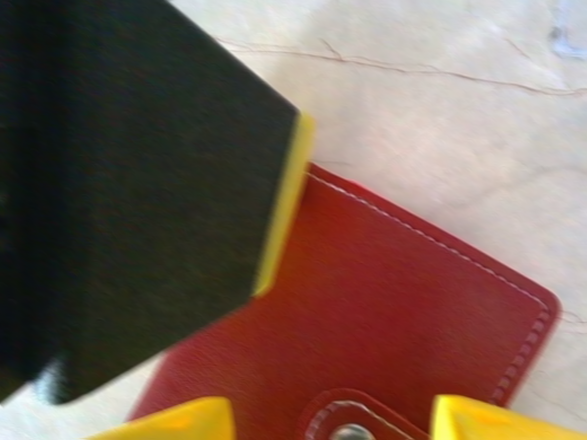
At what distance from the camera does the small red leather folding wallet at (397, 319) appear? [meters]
0.104 metres.
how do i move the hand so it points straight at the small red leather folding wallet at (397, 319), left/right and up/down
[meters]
0.016 metres to the right, 0.012 metres up.
